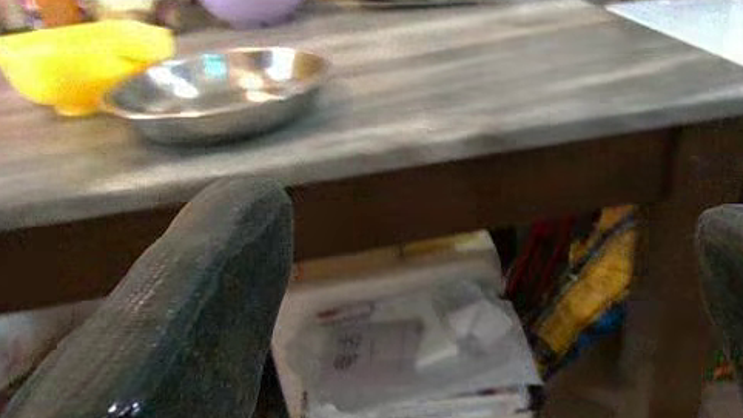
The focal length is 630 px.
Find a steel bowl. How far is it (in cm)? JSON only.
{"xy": [213, 93], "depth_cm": 48.7}
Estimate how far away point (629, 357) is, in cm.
62.7
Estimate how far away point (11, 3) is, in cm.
73.7
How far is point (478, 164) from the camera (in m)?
0.427
